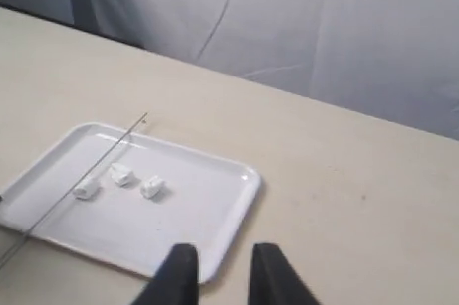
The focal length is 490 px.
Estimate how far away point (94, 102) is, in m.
0.717
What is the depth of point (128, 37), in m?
1.063
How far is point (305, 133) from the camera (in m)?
0.677
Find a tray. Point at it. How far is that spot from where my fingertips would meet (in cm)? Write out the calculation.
Where the fingertips would meet: at (225, 278), depth ≈ 12.0 cm
Tray: at (210, 200), depth ≈ 56.1 cm
Forward = object depth - fingertip depth = 56.1 - 12.0 = 44.1 cm
Right of the fingertips ≈ -1.9 cm
Down from the fingertips ≈ 2.8 cm
Distance = sqrt(forward^2 + right^2 + down^2) = sqrt(44.1^2 + (-1.9)^2 + 2.8^2) = 44.2 cm
